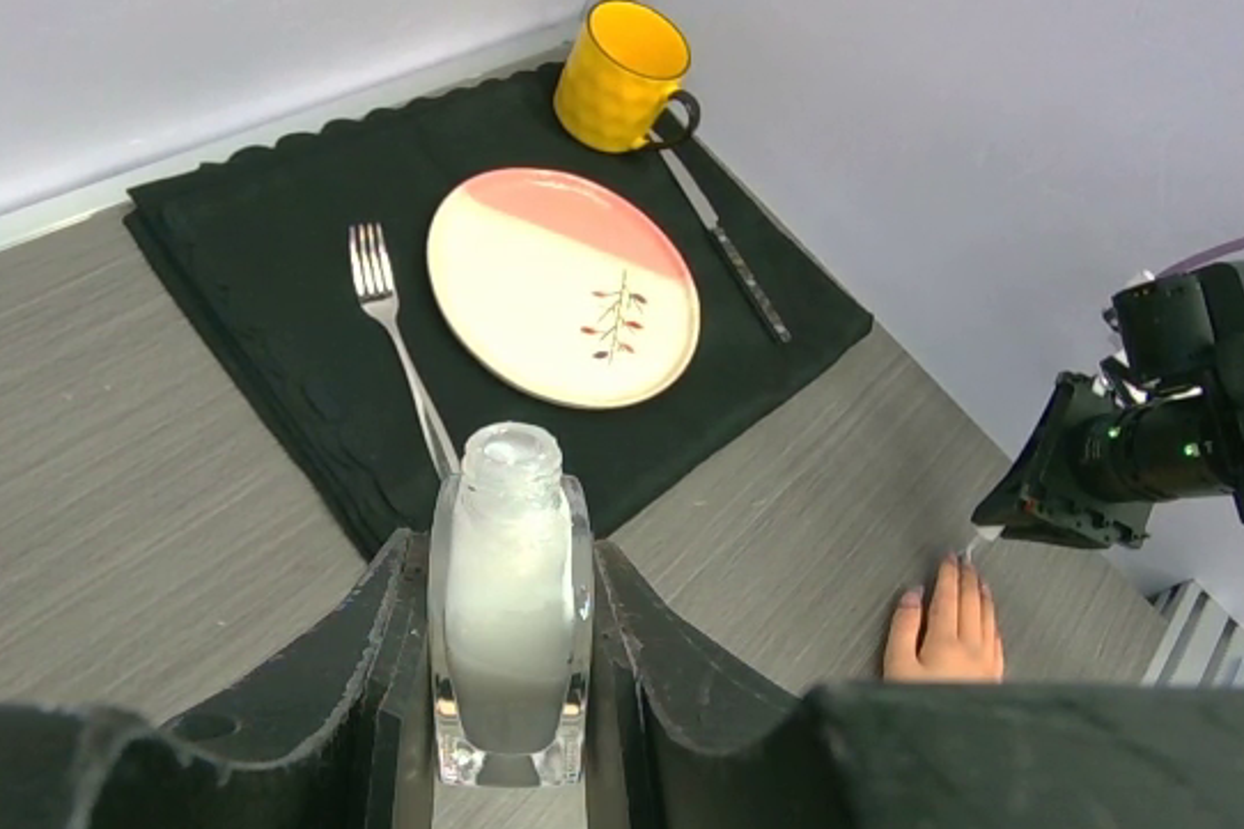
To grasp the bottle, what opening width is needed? ~2.0 cm.
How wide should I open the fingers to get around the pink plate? ~20.7 cm.
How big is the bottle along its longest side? ~4.9 cm.
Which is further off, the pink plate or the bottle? The pink plate.
